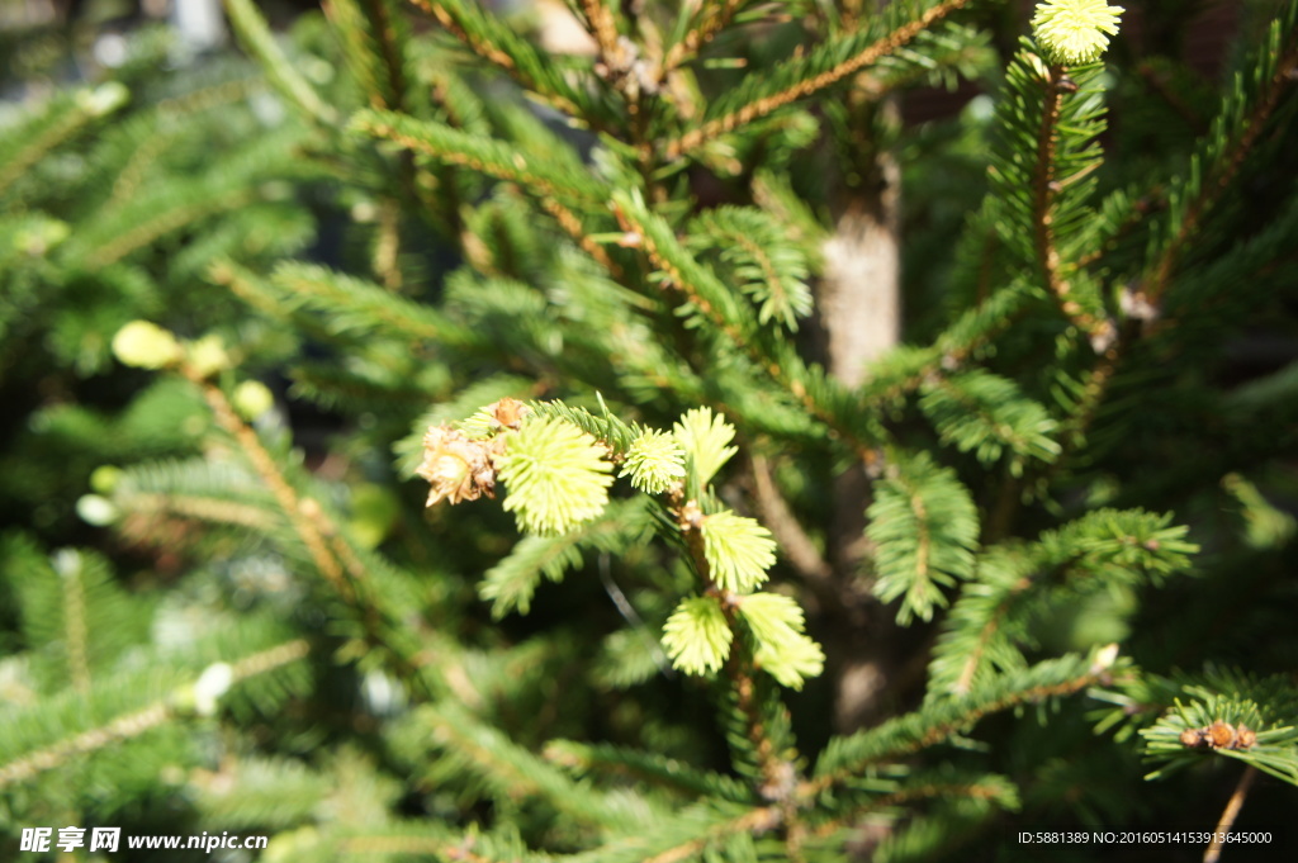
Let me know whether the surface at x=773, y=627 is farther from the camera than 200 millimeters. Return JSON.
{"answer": true}

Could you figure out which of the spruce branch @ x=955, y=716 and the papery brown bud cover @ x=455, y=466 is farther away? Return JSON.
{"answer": "spruce branch"}

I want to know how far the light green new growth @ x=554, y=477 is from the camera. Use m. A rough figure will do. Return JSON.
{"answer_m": 0.21}

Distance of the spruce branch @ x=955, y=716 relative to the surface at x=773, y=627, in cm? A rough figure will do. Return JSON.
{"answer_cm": 8}

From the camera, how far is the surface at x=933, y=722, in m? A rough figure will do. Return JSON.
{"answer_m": 0.30}

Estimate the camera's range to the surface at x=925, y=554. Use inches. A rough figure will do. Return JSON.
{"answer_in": 12}

